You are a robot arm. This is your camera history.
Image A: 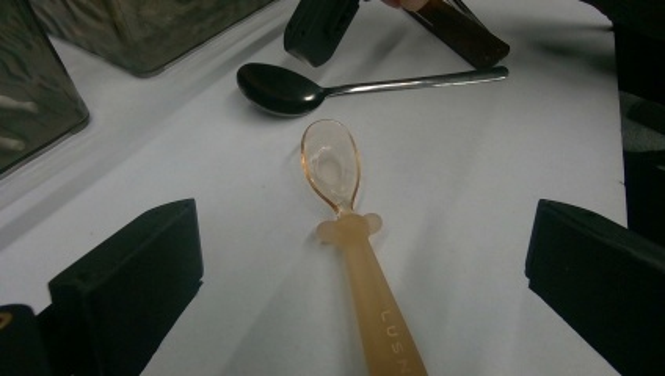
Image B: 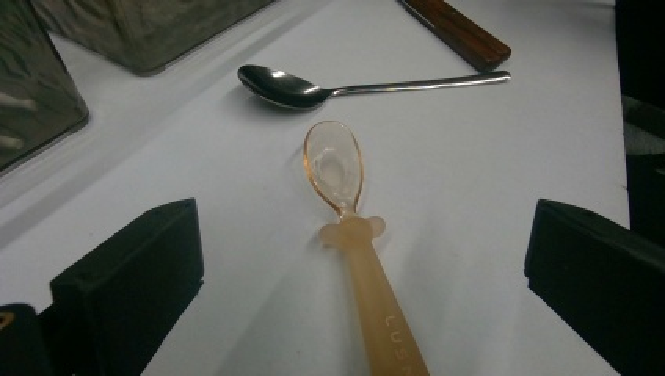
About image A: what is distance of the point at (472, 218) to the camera 16.3 cm
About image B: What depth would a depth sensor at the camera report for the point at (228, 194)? 15.5 cm
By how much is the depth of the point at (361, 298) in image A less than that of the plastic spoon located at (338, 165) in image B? 5.2 cm
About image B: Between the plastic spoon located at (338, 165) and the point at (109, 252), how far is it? 12.3 cm
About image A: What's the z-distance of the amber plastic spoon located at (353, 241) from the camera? 13.8 cm
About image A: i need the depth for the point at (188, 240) 8.0 cm
